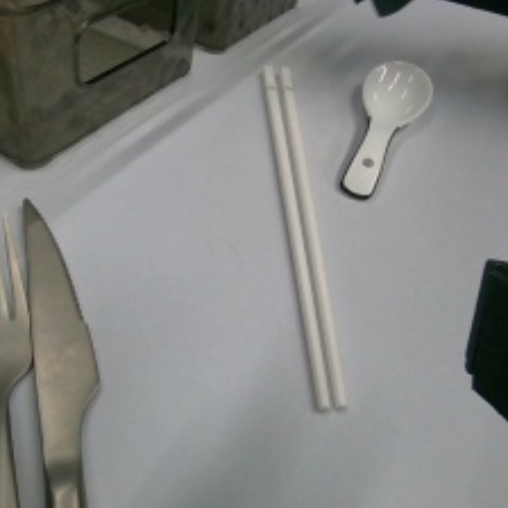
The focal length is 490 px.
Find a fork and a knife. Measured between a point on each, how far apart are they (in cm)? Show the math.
Fork: at (12, 350), depth ≈ 17.3 cm
Knife: at (64, 361), depth ≈ 17.3 cm
Difference across the image ≈ 1.9 cm
Depth difference = 17.3 − 17.3 = 0.0 cm
Total distance = √(difference across the image² + depth difference²) = √(1.9² + 0.0²) = 1.9 cm
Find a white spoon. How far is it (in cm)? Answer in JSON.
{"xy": [398, 89], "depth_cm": 31.6}
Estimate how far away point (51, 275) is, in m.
0.197
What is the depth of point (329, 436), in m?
0.165
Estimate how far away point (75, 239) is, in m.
0.214
